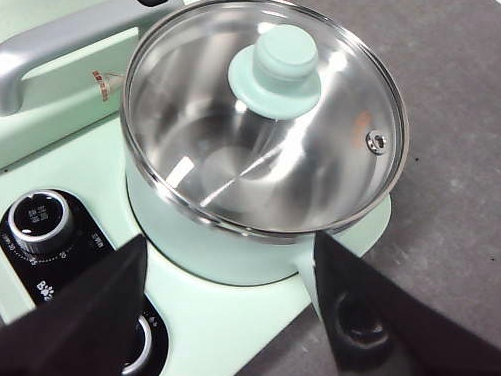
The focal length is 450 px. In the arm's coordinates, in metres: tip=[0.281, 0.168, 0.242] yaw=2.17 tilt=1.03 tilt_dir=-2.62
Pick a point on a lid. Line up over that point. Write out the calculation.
Lid: pixel (265, 118)
Where the gripper would land: (187, 369)
Error right in the image ≈ 0.026 m
Error up in the image ≈ 0.104 m
Image right, in the arm's axes = (cos(yaw), sin(yaw)) = (cos(2.17), sin(2.17)) = (-0.564, 0.826)
Image up, in the arm's axes = (-sin(yaw), cos(yaw)) = (-0.826, -0.564)
Move = error right * image right + error up * image up = 0.026 * (-0.564, 0.826) + 0.104 * (-0.826, -0.564) = (-0.101, -0.037) m
Target = tip + move = (0.281, 0.168) + (-0.101, -0.037) = (0.180, 0.131) m
Length of the move = sqrt((-0.101)^2 + (-0.037)^2) = 0.108 m
Lined up already (within 0.02 m)? 0.108 >= 0.02, so no
